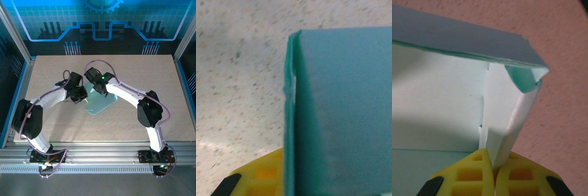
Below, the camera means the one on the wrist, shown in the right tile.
Check if the point at (x=478, y=91) is closer to camera than the point at (x=564, y=153).
A: No B: Yes
-> B
In the actual world, the point at (x=478, y=91) is how far from the inner panel at pixel (x=421, y=106)?
A: 0.03 m B: 0.02 m C: 0.05 m D: 0.01 m
-> C
What's the range from the camera to the point at (x=460, y=101)?
A: 0.14 m B: 0.23 m
-> A
Compute the depth of the point at (x=479, y=123) in camera coordinates.
A: 0.15 m B: 0.29 m C: 0.08 m D: 0.56 m
-> A
